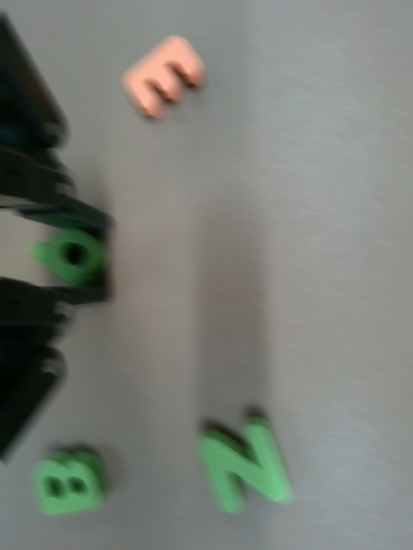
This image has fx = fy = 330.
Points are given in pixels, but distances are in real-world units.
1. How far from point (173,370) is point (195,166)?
Around 0.093 m.
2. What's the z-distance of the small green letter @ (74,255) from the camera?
Around 0.161 m.
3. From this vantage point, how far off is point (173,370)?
Around 0.150 m.
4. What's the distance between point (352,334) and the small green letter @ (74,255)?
Around 0.130 m.
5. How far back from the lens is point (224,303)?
Around 0.145 m.
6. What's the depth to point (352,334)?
Around 0.134 m.
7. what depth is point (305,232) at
Around 0.138 m.
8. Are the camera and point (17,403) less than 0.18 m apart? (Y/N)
Y.
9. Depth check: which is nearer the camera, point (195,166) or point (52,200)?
Point (52,200).
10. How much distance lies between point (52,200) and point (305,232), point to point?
Around 0.097 m.
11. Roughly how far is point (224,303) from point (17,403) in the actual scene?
Around 0.084 m.
